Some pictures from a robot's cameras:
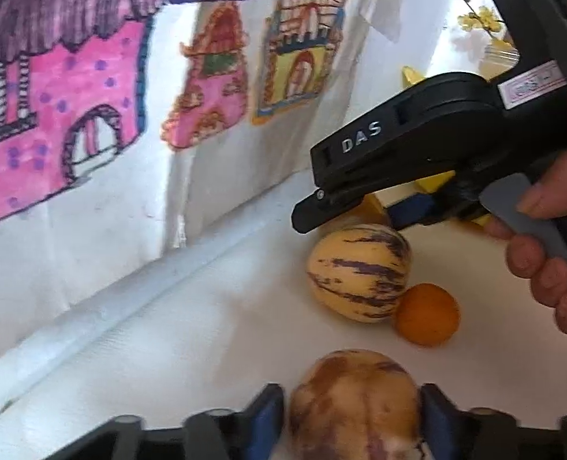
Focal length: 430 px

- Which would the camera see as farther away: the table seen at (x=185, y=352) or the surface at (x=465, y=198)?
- The surface at (x=465, y=198).
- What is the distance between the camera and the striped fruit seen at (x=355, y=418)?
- About 4.8 inches.
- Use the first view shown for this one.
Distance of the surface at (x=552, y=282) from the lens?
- About 6.2 inches.
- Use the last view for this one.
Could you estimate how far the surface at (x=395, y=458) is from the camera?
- About 4.7 inches.
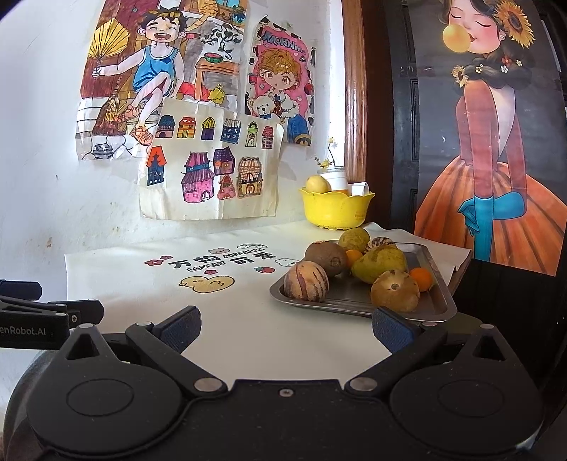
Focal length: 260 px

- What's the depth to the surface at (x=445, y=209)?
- About 31.7 inches.
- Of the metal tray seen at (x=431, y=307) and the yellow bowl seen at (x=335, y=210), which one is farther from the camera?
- The yellow bowl.
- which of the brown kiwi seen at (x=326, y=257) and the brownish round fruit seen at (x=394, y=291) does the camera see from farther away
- The brown kiwi.
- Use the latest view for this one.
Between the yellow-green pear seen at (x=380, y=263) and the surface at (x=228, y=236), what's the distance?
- About 14.4 inches.
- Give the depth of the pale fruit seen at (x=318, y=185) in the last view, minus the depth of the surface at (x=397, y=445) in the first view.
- 20.6 inches.
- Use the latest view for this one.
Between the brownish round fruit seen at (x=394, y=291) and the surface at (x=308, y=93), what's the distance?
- About 27.9 inches.
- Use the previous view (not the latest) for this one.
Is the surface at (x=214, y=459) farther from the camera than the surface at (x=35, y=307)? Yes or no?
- No.
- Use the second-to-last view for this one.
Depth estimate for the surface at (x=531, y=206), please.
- About 6.3 inches.
